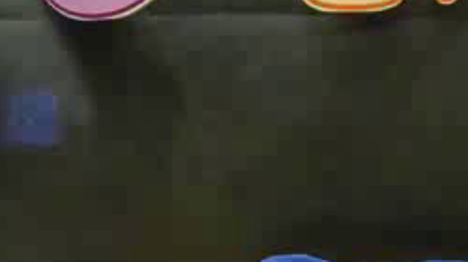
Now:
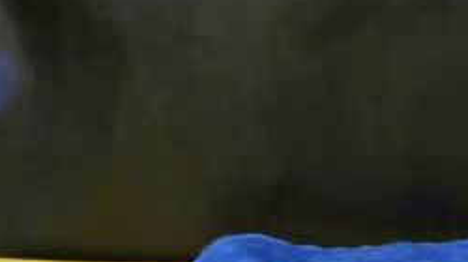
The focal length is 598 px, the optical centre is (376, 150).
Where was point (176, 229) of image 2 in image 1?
[231, 251]
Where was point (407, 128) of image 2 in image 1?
[436, 157]
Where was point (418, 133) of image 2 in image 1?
[447, 162]
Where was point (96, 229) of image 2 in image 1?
[154, 251]
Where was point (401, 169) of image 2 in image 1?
[432, 195]
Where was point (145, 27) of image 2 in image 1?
[197, 68]
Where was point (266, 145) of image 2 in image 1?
[309, 174]
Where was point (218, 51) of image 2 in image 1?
[264, 90]
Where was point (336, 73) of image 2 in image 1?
[371, 109]
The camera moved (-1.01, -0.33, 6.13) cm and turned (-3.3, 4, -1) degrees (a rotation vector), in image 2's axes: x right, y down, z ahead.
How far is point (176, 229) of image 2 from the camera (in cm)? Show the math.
Match in image 1: (231, 251)
Lens distortion: too large to triangulate
Estimated depth ≈ 58.9 cm
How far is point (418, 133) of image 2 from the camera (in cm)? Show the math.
Match in image 1: (447, 162)
Lens distortion: small
Corrected for the turn = (447, 162) rotated by (3.3, -4, 1) degrees = (405, 128)
Shift in x = 405 − 418 = -13 px
Pixels from centre = 405 − 376 = 29 px
Depth = (focal length × move right − pixels from centre × move ahead) ÷ shift = (598 × (-1.01) − 29 × 6.13) ÷ (-13) = (-603.98 − 177.77) ÷ (-13) = -781.75 ÷ (-13) = 60.1 cm
